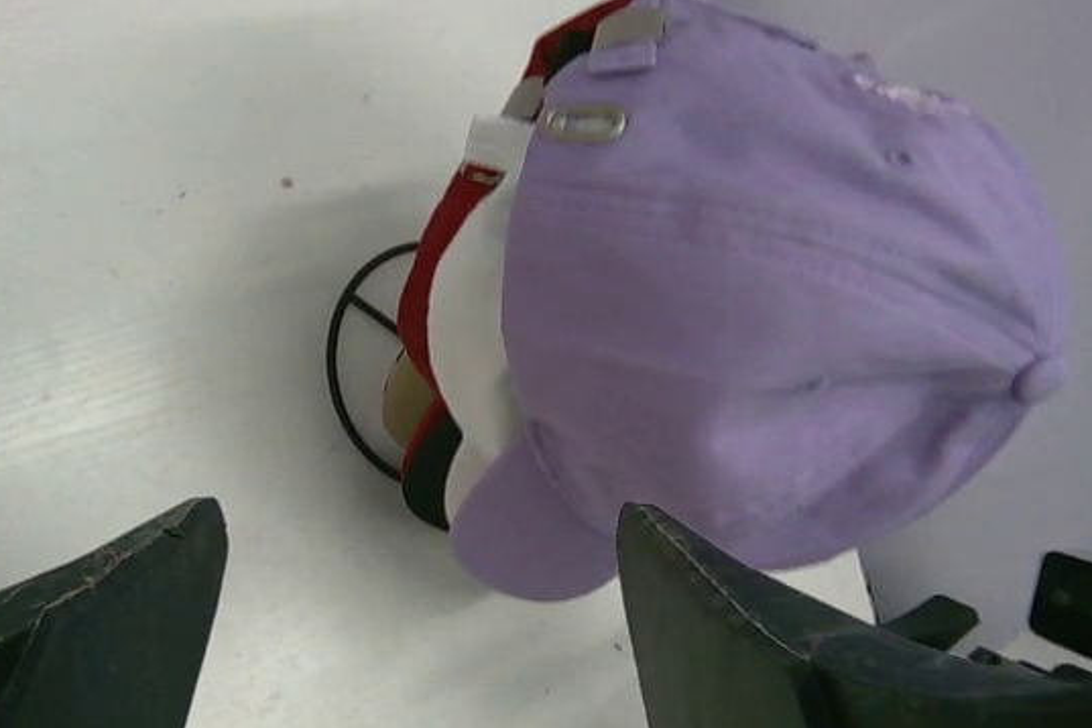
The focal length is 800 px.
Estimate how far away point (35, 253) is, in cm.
35.4
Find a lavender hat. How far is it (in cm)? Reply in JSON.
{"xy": [779, 281], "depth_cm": 19.4}
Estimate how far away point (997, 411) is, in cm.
22.2
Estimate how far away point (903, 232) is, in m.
0.192
